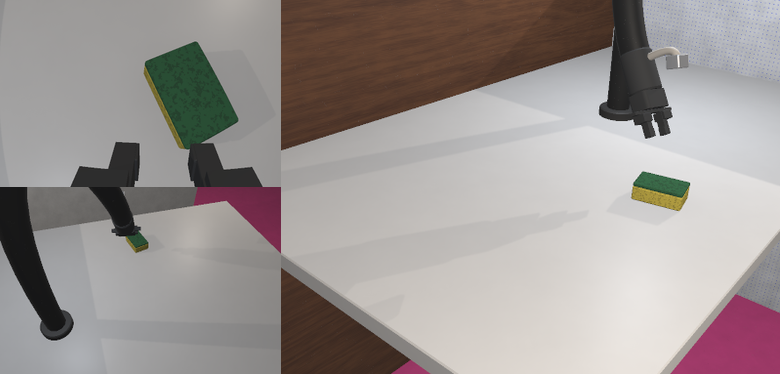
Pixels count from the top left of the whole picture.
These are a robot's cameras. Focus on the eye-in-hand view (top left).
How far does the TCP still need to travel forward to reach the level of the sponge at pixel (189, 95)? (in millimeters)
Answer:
Approx. 81 mm.
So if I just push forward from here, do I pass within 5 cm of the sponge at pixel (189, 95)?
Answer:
Yes
